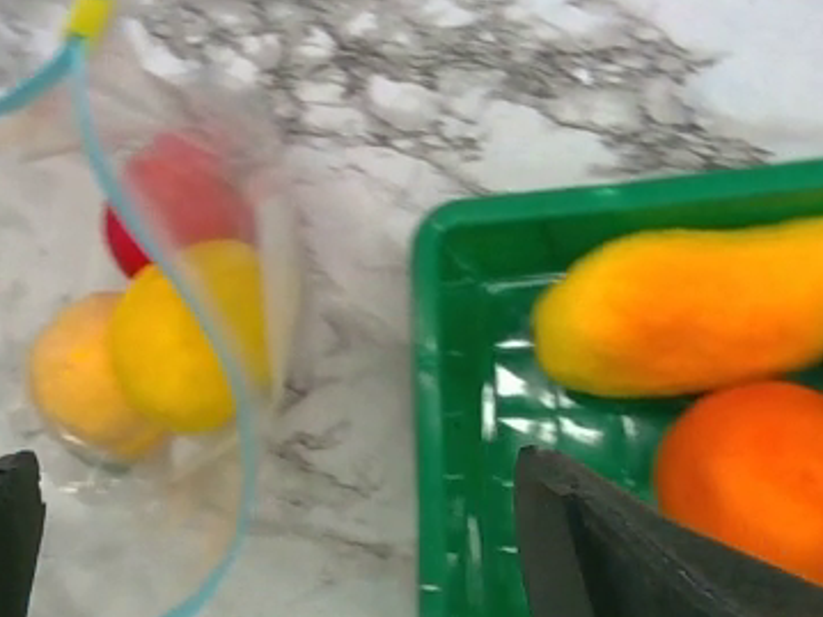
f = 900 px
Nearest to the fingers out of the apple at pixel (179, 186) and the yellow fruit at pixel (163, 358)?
yellow fruit
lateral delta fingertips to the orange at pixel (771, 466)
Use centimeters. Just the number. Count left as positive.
-14.9
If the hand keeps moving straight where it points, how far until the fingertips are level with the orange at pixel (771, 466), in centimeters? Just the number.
7.3
